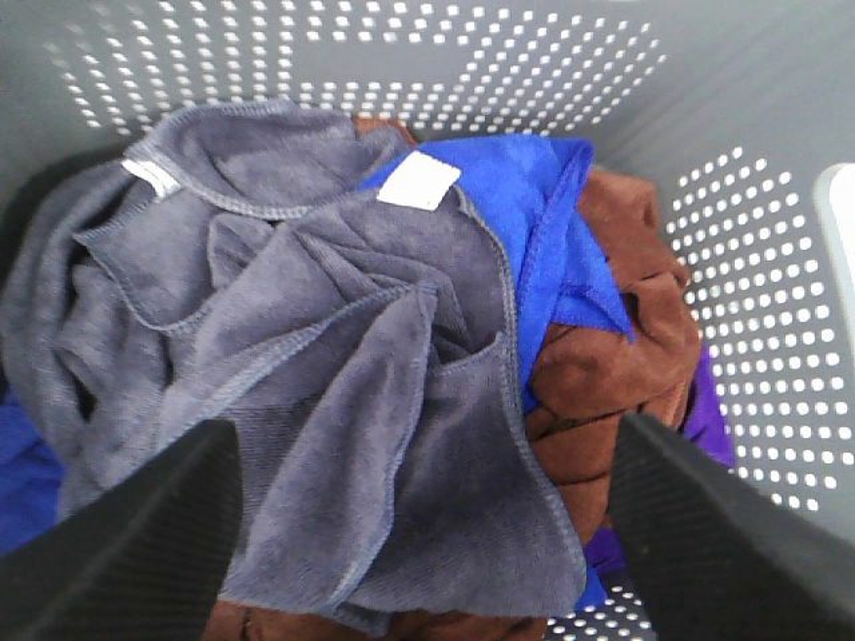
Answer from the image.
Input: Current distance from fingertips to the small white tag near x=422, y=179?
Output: Approx. 19.1 centimetres.
